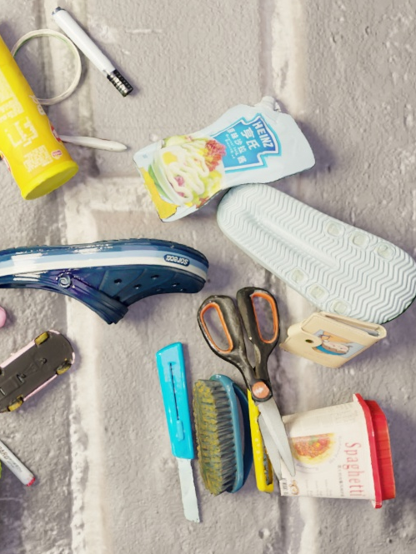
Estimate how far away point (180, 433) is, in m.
0.92
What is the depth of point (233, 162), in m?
0.87
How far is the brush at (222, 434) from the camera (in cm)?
91.4
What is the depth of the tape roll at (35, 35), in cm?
90.0
